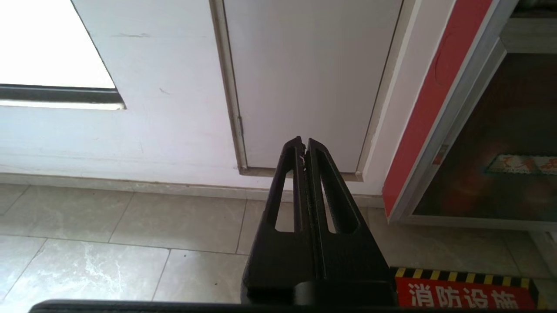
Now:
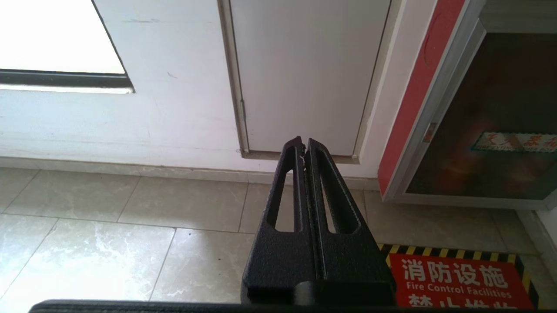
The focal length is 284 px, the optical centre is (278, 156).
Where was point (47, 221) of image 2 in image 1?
[35, 241]
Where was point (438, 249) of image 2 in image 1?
[447, 272]
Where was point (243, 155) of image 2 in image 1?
[240, 172]
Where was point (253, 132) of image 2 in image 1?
[251, 148]
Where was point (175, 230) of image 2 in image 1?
[169, 251]
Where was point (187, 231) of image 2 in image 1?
[182, 252]
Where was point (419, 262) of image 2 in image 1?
[427, 287]
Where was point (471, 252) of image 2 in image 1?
[482, 275]
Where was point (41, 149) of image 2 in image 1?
[30, 165]
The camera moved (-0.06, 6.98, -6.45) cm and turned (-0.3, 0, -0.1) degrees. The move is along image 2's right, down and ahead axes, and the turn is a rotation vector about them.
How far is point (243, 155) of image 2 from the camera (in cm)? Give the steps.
Same point in image 1: (240, 172)
Lens distortion: small
Without the rotation = (240, 172) rotated by (0.3, 0, 0.1) degrees = (240, 170)
Disparity in y = 170 - 155 = 15 px
Pixels from centre = 170 - 156 = 14 px
Depth = (focal length * move down - pixels from centre * move ahead) / disparity = (284 * 6.98 - 14 * (-6.45)) / 15 = (1982.32 - (-90.3)) / 15 = 2072.62 / 15 = 138.2 cm
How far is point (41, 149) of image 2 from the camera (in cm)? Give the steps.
Same point in image 1: (30, 165)
Lens distortion: small
Without the rotation = (30, 165) rotated by (0.3, 0, 0.1) degrees = (30, 163)
Disparity in y = 163 - 149 = 14 px
Pixels from centre = 163 - 156 = 7 px
Depth = (focal length * move down - pixels from centre * move ahead) / disparity = (284 * 6.98 - 7 * (-6.45)) / 14 = (1982.32 - (-45.15)) / 14 = 2027.47 / 14 = 144.8 cm
